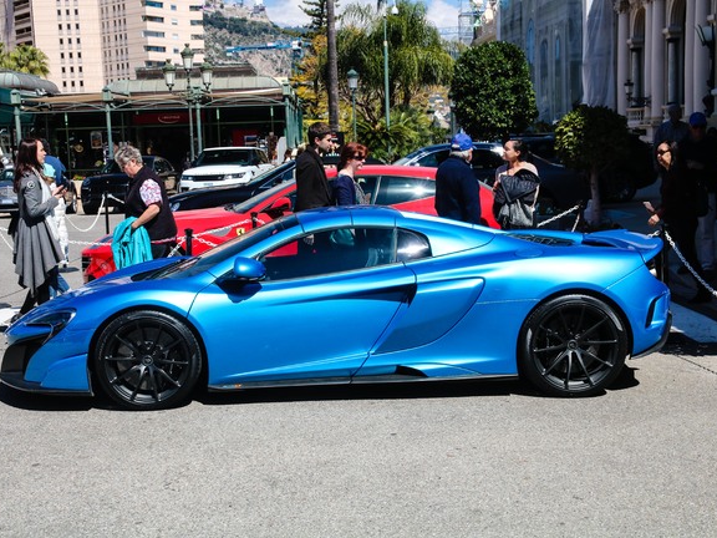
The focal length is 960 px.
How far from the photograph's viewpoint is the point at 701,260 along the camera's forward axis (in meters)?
11.6

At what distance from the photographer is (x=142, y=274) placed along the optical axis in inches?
273

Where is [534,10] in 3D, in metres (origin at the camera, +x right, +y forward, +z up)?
(9.75, 53.27, 14.30)

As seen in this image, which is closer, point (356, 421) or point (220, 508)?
point (220, 508)

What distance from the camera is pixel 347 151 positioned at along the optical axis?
9.02 metres

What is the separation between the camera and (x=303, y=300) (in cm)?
628

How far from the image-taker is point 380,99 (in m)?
51.5

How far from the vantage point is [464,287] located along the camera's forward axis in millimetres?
6374

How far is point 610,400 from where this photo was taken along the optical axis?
6.51 m

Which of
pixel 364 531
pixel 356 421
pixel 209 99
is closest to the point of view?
pixel 364 531

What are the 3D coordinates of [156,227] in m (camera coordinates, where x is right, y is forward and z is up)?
(-1.87, 8.85, 0.39)

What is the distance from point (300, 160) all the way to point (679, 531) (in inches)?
228

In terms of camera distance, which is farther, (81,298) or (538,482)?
(81,298)

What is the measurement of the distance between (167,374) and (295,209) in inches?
133

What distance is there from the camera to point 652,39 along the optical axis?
1400 inches

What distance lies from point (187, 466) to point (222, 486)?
41 cm

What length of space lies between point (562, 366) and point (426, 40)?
46.1 meters

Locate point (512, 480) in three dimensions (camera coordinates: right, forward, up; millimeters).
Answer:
(791, 4953, -1086)

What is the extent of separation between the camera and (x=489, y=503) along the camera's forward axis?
4623 millimetres

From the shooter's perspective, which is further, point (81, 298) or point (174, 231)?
point (174, 231)

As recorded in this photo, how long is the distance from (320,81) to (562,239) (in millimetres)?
47685

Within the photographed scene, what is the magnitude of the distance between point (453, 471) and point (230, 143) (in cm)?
4511

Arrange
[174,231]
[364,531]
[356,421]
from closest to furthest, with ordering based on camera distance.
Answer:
[364,531], [356,421], [174,231]
